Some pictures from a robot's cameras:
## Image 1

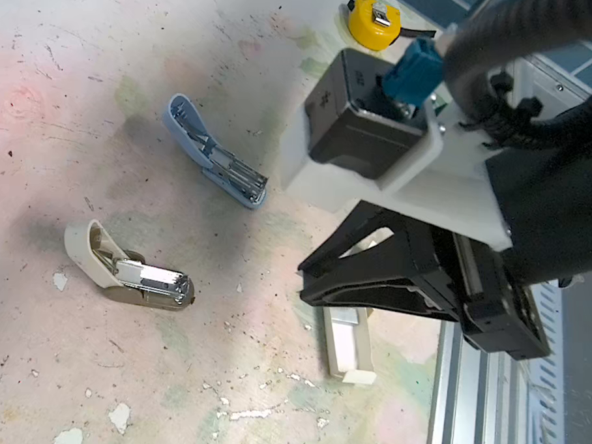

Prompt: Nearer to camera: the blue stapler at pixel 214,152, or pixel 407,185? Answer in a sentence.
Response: It's pixel 407,185.

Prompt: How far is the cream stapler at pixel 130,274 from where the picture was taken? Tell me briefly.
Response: Somewhere near 27.9 cm.

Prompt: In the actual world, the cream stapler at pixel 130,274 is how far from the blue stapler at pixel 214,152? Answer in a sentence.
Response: My estimate is 13.0 cm.

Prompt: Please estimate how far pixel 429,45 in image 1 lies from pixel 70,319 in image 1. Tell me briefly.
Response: Looks like 24.3 cm.

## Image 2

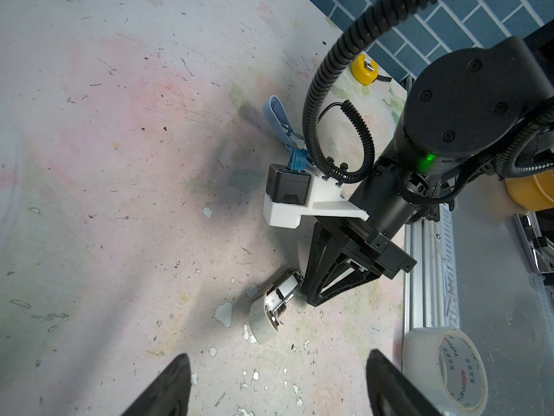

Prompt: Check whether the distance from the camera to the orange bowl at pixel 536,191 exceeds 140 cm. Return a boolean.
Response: False

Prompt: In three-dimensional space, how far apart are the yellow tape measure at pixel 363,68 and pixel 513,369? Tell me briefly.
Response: roughly 59.9 cm

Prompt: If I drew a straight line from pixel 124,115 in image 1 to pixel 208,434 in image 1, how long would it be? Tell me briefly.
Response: Roughly 24.4 cm in a straight line.

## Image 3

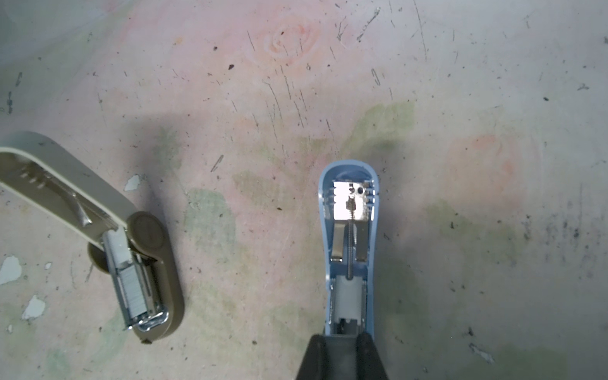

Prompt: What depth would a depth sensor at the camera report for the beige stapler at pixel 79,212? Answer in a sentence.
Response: It's roughly 15.7 cm from the lens.

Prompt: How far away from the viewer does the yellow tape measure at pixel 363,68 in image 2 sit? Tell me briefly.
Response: About 49.8 cm.

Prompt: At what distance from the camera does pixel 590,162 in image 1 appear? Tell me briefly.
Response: Roughly 19.5 cm.

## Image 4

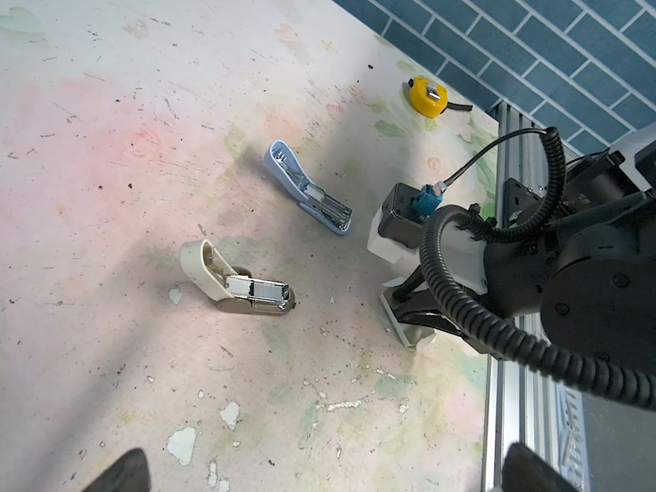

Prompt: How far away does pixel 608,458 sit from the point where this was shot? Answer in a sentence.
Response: It's roughly 39.2 cm from the lens.

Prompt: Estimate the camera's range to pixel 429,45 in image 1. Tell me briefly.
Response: Maybe 15.1 cm.

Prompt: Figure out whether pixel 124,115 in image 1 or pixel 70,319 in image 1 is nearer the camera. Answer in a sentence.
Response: I'd say pixel 70,319 in image 1.

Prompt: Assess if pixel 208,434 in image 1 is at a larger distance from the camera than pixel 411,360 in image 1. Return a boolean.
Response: False

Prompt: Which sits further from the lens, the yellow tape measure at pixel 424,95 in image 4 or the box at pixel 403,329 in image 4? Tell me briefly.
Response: Looks like the yellow tape measure.

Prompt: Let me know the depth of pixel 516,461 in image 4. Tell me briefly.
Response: Somewhere near 8.5 cm.

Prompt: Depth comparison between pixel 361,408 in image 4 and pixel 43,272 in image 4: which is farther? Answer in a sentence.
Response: Pixel 361,408 in image 4 is the farther one.

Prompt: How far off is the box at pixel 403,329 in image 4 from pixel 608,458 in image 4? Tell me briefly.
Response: Best guess: 27.4 cm.

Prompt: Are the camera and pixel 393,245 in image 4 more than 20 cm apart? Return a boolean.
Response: True

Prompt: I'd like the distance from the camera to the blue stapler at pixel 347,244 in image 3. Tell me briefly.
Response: 12.3 cm or so.

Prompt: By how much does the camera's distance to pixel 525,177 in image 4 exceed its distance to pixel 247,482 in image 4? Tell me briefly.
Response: By about 34.9 cm.

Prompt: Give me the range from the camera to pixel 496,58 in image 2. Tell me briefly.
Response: 14.1 cm or so.

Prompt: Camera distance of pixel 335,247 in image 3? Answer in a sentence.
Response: Its depth is about 12.3 cm.

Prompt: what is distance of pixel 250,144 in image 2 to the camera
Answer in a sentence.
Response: It's 31.3 cm away.

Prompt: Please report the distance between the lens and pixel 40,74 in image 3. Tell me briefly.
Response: About 24.7 cm.

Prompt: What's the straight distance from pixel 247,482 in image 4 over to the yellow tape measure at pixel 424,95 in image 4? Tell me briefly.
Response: Approximately 50.4 cm.

